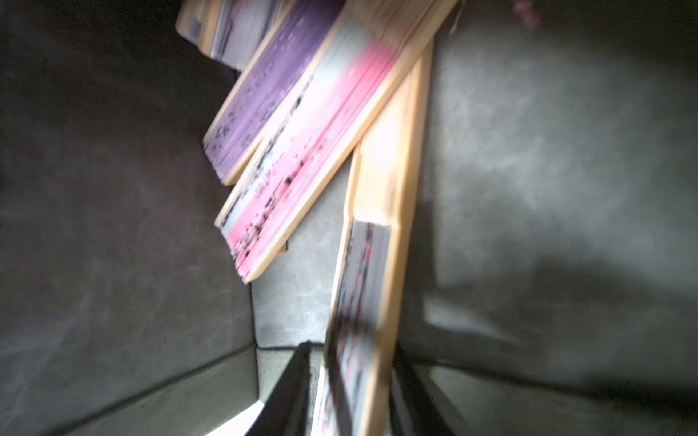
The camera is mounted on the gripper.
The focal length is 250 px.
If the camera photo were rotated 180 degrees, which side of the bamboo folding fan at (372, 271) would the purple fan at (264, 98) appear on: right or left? right
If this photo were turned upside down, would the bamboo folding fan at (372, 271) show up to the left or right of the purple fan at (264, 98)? left
